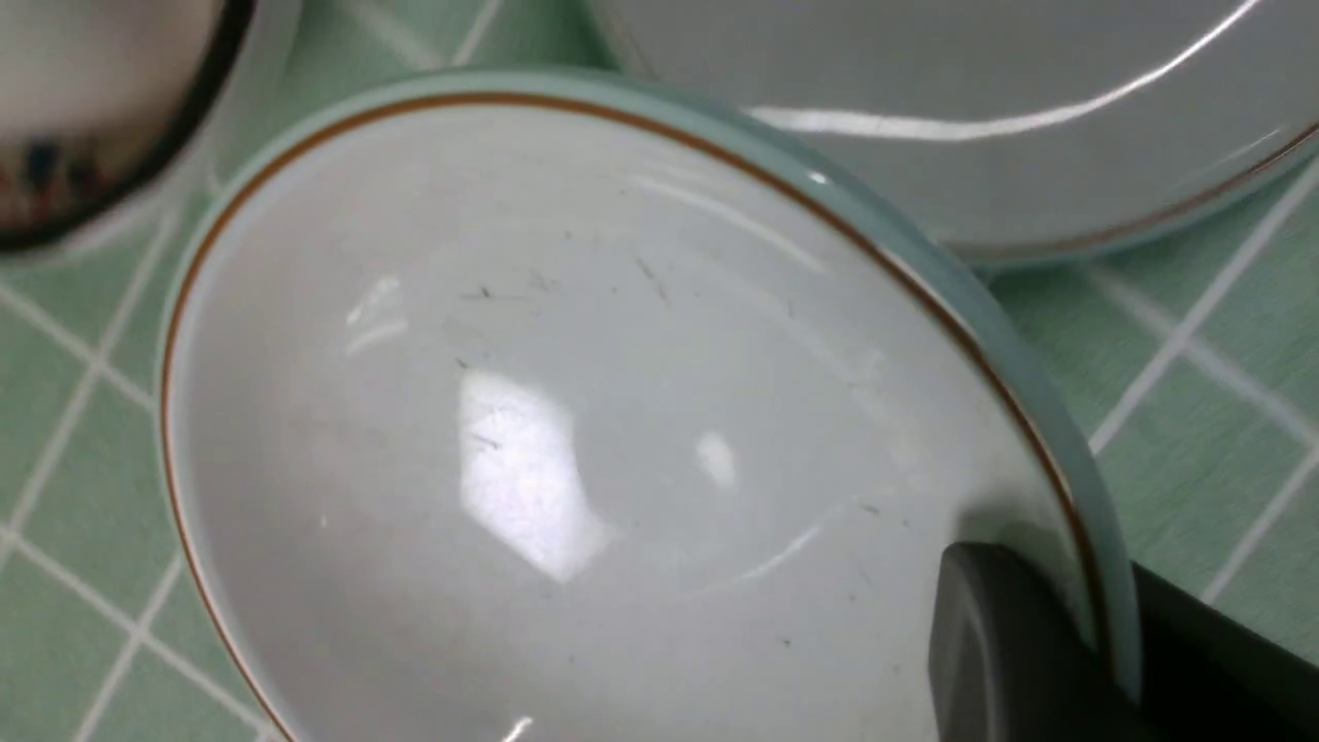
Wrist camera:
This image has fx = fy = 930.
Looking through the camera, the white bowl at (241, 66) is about 0.159 m away.
